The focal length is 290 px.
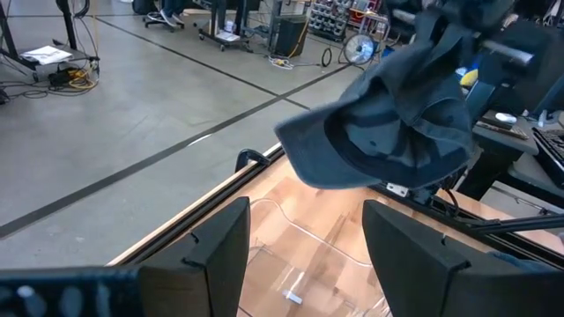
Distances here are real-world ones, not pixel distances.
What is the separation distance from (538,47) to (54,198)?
1980 millimetres

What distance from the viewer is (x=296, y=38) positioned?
4316 millimetres

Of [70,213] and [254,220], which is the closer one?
[254,220]

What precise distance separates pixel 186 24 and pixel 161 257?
551.9cm

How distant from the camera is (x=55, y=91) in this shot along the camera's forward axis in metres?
2.40

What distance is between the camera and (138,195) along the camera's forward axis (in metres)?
1.67

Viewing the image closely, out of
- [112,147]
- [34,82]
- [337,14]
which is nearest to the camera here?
[112,147]

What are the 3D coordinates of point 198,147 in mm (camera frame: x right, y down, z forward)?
(-648, -106, 2159)

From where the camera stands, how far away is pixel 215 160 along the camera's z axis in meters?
2.06

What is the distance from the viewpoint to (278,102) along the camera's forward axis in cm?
308.6

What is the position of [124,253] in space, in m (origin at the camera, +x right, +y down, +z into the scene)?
(-0.254, 0.146, 0.450)

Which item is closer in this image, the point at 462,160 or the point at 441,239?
the point at 441,239

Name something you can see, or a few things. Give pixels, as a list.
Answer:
- held cap (397, 124)

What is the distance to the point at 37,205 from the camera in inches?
58.17

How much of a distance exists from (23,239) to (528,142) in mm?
2033

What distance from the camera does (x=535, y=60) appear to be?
10.59 inches

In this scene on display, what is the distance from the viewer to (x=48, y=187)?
5.205 feet

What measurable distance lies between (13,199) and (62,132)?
67.0cm
